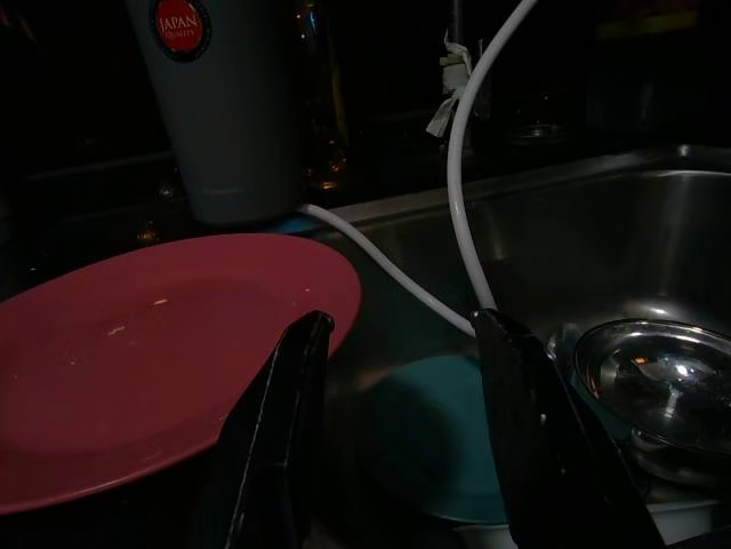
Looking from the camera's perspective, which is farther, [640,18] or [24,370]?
[640,18]

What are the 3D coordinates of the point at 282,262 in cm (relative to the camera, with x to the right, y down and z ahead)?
(-5.6, -0.7, 29.6)

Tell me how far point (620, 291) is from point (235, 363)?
48.7 cm

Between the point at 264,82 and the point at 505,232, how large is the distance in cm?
28.1

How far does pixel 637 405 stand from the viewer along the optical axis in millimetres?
417

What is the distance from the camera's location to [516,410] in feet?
0.266

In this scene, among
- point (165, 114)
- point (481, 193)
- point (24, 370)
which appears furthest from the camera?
point (481, 193)

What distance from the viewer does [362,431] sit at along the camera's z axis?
451mm

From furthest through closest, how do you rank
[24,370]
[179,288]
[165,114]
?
[165,114] > [179,288] > [24,370]

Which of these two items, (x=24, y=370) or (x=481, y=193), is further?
(x=481, y=193)

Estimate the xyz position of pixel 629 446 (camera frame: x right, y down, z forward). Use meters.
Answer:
(0.213, 0.143, 0.388)

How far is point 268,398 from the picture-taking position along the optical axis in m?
0.076

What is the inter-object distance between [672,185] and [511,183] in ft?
0.619

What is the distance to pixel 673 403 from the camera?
1.370 ft

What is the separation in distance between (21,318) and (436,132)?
0.408 meters

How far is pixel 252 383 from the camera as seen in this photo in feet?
0.265

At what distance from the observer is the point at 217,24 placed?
345 millimetres

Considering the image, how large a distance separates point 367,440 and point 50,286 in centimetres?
28.8

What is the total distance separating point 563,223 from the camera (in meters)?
0.516

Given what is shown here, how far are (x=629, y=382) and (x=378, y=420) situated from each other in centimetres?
23.8

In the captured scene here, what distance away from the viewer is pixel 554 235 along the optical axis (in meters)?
0.517

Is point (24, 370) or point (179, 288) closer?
point (24, 370)

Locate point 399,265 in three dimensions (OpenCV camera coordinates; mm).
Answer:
(28, -8, 485)
